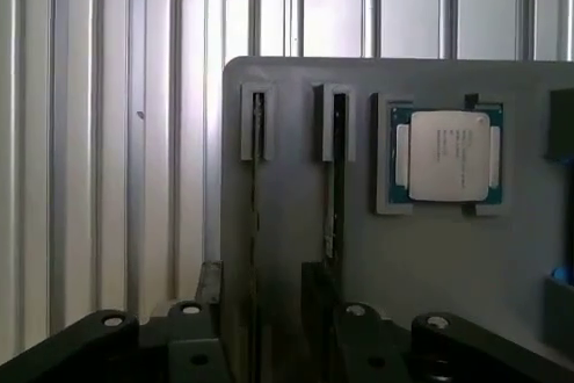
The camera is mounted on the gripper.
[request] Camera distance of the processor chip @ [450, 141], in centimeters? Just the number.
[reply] 21.1
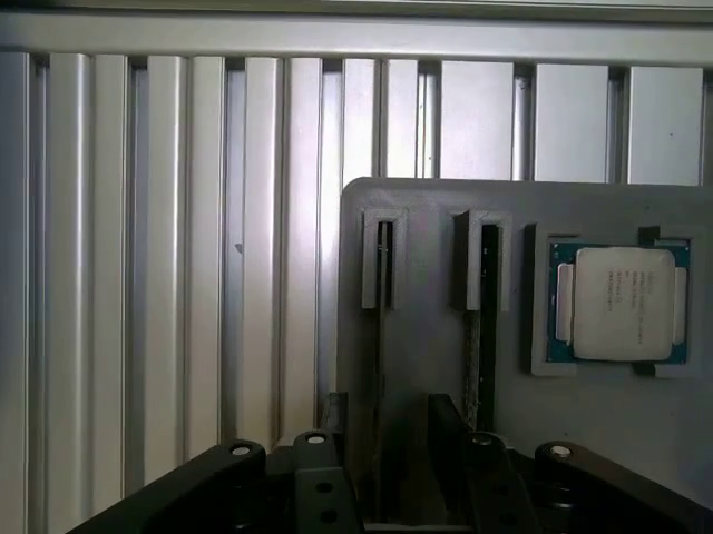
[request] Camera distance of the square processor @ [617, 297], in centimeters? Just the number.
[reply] 16.1
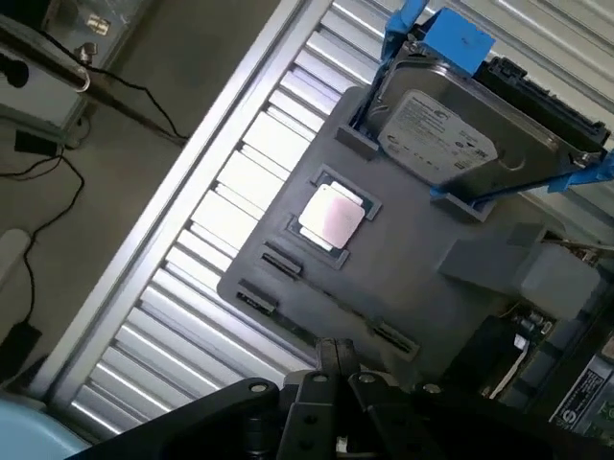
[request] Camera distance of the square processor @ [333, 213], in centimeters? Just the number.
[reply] 29.5
